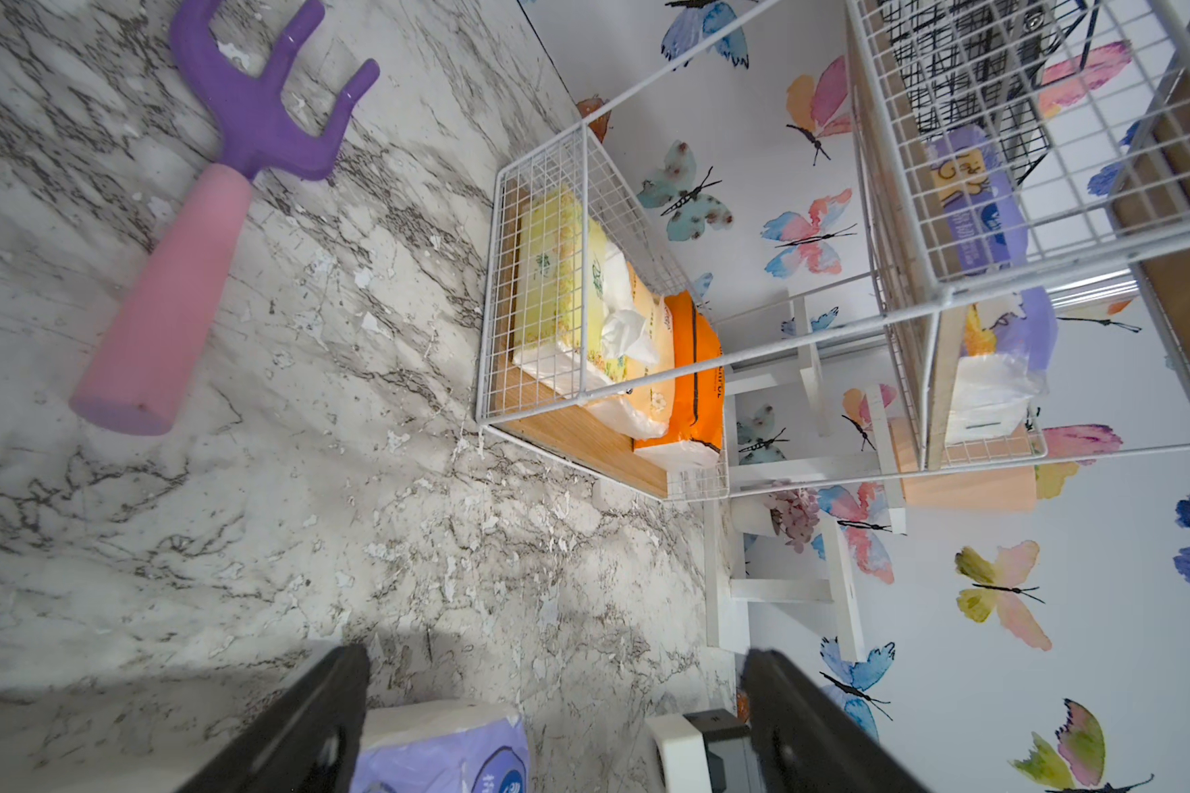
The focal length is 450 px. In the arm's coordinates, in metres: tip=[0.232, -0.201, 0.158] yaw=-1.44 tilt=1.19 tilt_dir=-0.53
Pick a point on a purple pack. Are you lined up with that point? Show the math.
Purple pack: at (443, 752)
Where the gripper would land, going straight down: (229, 637)
Gap right in the picture ≈ 0.058 m
Gap up in the picture ≈ -0.039 m
Picture right, in the arm's axes = (cos(yaw), sin(yaw)) = (cos(-1.44), sin(-1.44)) = (0.130, -0.991)
Picture up, in the arm's axes = (-sin(yaw), cos(yaw)) = (0.991, 0.130)
Move = gap right × picture right + gap up × picture up = 0.058 × (0.130, -0.991) + (-0.039) × (0.991, 0.130) = (-0.031, -0.063) m
New position = tip + move = (0.232, -0.201) + (-0.031, -0.063) = (0.201, -0.264) m
Length of the move = √((-0.031)² + (-0.063)²) = 0.070 m
Lined up (within 0.02 m)? 0.070 ≥ 0.02, so no
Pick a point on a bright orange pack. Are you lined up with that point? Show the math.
Bright orange pack: at (691, 443)
Where the gripper would land, going straight down: (229, 637)
Gap right in the picture ≈ 0.326 m
Gap up in the picture ≈ 0.140 m
Picture right, in the arm's axes = (cos(yaw), sin(yaw)) = (cos(-1.44), sin(-1.44)) = (0.130, -0.991)
Picture up, in the arm's axes = (-sin(yaw), cos(yaw)) = (0.991, 0.130)
Move = gap right × picture right + gap up × picture up = 0.326 × (0.130, -0.991) + 0.140 × (0.991, 0.130) = (0.181, -0.305) m
New position = tip + move = (0.232, -0.201) + (0.181, -0.305) = (0.413, -0.506) m
Length of the move = √(0.181² + (-0.305)²) = 0.355 m
Lined up (within 0.02 m)? 0.355 ≥ 0.02, so no
